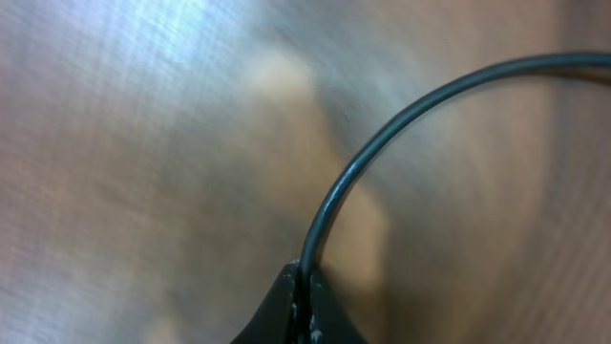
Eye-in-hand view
Query: What's the distance from my viewpoint to the spot at pixel (118,297), in millimeters?
Result: 103mm
Query: What's the camera's distance to the spot at pixel (138,48), in millimeters?
Result: 92mm
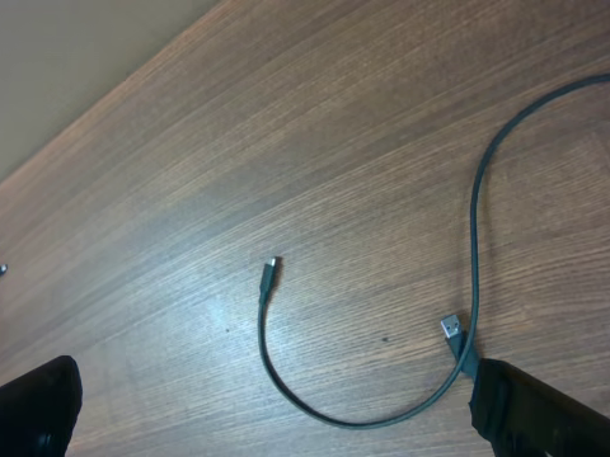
Query: What's the distance from my viewpoint to the spot at pixel (221,399), in millimeters?
Result: 365mm
Query: What's the camera's distance to the spot at pixel (362,326), in millimeters?
Result: 317mm
